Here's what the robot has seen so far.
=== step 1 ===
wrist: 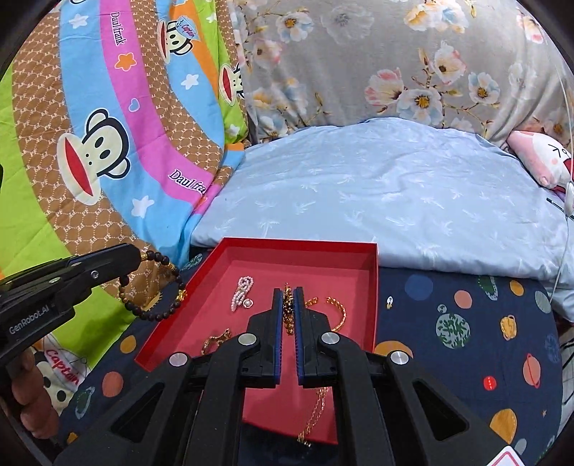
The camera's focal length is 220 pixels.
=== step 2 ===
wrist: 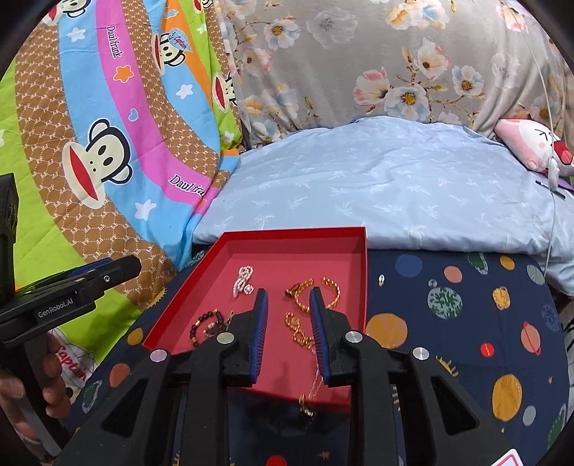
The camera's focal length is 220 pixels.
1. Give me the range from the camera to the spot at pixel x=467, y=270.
roughly 24.7 centimetres
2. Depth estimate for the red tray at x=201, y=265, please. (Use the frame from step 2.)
roughly 32.1 centimetres
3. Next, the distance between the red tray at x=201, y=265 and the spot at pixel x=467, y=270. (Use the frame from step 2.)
roughly 40.2 centimetres
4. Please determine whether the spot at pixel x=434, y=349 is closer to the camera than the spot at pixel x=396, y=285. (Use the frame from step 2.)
yes
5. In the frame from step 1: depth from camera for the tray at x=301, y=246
roughly 31.6 centimetres
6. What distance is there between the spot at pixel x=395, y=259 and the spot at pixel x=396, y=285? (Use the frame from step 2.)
roughly 5.2 centimetres
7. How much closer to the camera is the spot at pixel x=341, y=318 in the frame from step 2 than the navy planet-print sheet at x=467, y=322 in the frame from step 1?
10.9 centimetres
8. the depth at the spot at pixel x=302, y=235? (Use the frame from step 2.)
roughly 34.1 centimetres
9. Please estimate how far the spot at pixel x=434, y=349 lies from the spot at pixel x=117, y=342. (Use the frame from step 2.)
roughly 45.9 centimetres
